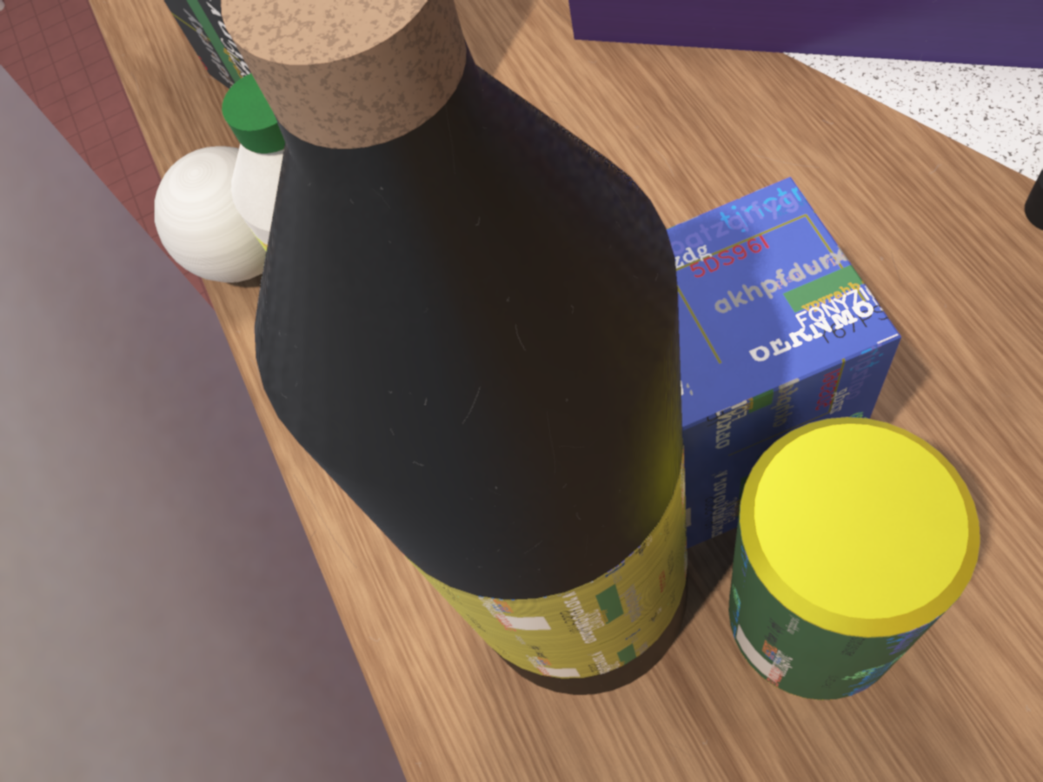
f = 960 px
distance camera the spot at [258, 118]
Roughly is fine.
36 cm
camera to the box at [766, 341] distance pls
Roughly is fine.
30 cm
Determine the distance from the bottle at [474, 334] to the box at [766, 341]. Roughly is fine.
17 cm
So how far away from us is the can at [847, 554] in this picture? Roughly is fine.
27 cm
Give me the range from the camera to the spot at [433, 612]. Roughly is fine.
41 cm
What's the distance to the spot at [934, 666] from the camera position? Roughly is fine.
37 cm
Out of the bottle at [474, 334] and the ball at [206, 218], which one is the farther away?
the ball
